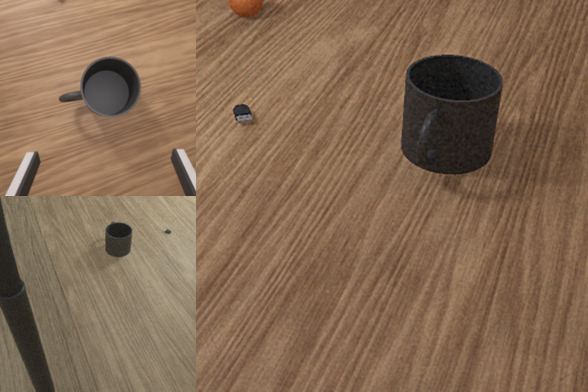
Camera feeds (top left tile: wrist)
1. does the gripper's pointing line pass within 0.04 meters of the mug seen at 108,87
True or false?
false
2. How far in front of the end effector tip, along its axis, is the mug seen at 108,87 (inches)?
8 inches
